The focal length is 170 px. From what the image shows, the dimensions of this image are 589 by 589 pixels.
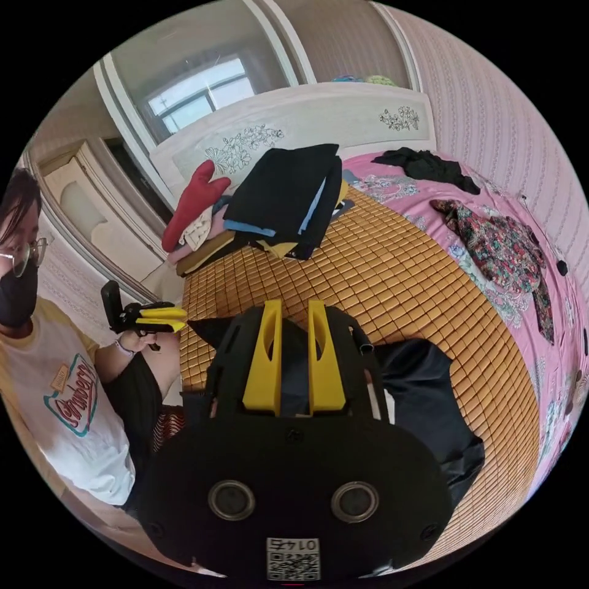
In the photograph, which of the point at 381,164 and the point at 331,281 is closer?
the point at 331,281

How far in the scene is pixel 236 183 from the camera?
71.9 centimetres

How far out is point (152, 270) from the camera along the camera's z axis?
2.016 meters

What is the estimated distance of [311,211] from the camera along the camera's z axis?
1.167 ft

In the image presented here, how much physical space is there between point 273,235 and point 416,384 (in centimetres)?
40.7

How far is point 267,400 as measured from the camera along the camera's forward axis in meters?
0.059

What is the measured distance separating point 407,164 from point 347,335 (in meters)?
1.024

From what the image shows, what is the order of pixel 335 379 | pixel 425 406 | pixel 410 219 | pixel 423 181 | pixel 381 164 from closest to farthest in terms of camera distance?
pixel 335 379 < pixel 425 406 < pixel 410 219 < pixel 423 181 < pixel 381 164

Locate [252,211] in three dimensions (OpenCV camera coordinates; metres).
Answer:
(-0.093, -0.206, 0.371)

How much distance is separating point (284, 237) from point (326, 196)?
14.1 cm

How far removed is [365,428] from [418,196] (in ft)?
2.563

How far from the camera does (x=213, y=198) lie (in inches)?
16.88

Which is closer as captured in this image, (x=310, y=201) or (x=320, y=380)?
(x=320, y=380)

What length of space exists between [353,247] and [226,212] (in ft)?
1.144

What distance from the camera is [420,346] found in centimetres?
25.6

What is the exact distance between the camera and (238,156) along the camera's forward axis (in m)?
0.624

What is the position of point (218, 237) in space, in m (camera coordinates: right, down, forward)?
(-0.242, -0.207, 0.521)

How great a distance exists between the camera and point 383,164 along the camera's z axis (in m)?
0.696

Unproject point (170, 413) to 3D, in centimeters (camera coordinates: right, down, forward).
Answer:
(-38.3, 35.9, 39.4)

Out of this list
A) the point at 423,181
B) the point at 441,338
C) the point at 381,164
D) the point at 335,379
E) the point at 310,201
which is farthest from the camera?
the point at 381,164

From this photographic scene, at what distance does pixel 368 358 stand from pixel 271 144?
0.954m

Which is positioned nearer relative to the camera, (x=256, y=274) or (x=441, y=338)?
(x=441, y=338)

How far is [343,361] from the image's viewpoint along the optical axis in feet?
0.241
